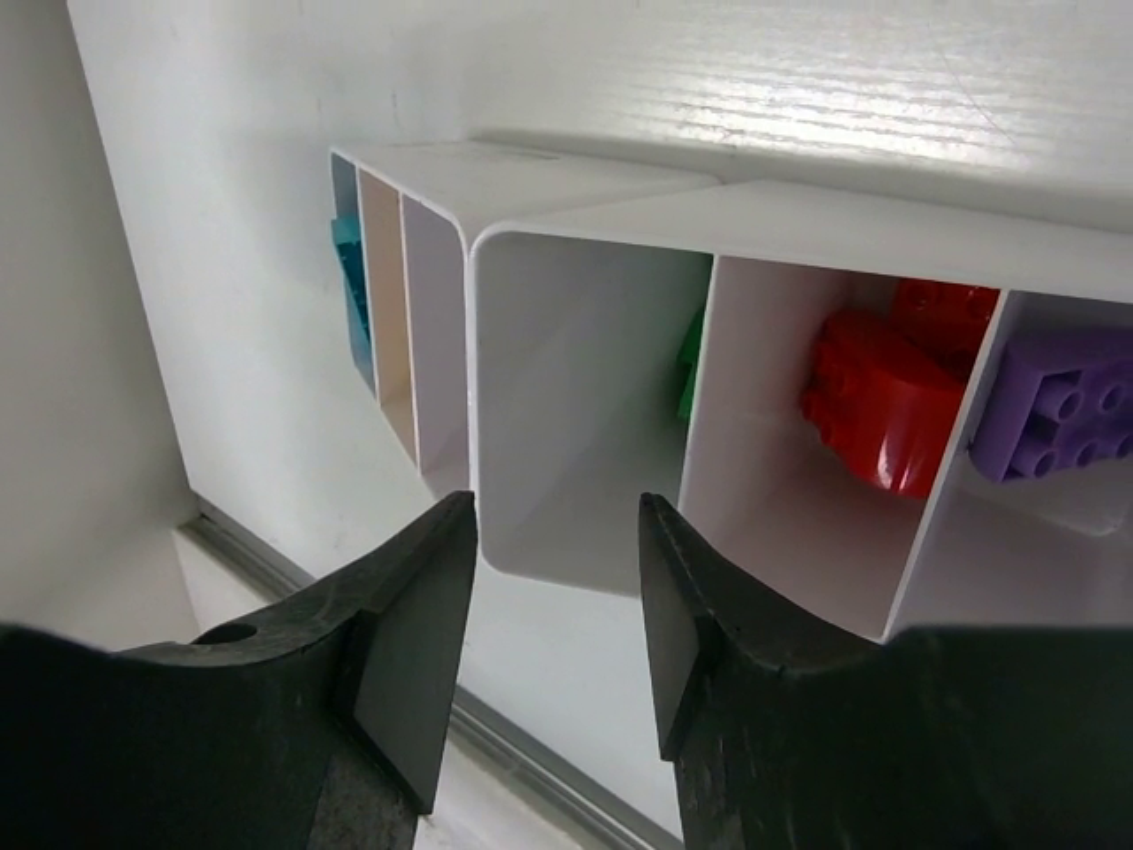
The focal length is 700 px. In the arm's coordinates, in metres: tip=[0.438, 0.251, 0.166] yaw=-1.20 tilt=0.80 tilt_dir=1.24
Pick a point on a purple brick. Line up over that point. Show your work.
Purple brick: at (1059, 402)
Spot straight below the gripper: (814, 354)
Error right in the picture ~ 0.080 m
Error up in the picture ~ 0.017 m, ignoring height (the point only appears below the landing spot because of the viewpoint)
Picture right, in the arm's axes = (cos(yaw), sin(yaw)) = (cos(-1.20), sin(-1.20)) = (0.362, -0.932)
Picture up, in the arm's axes = (-sin(yaw), cos(yaw)) = (0.932, 0.362)
Move = error right * picture right + error up * picture up = 0.080 * (0.362, -0.932) + 0.017 * (0.932, 0.362) = (0.045, -0.068) m
Goal = tip + move = (0.438, 0.251) + (0.045, -0.068) = (0.483, 0.183) m
Length of the move = sqrt(0.045**2 + (-0.068)**2) = 0.082 m
Already lined up (within 0.02 m)? 0.082 >= 0.02, so no
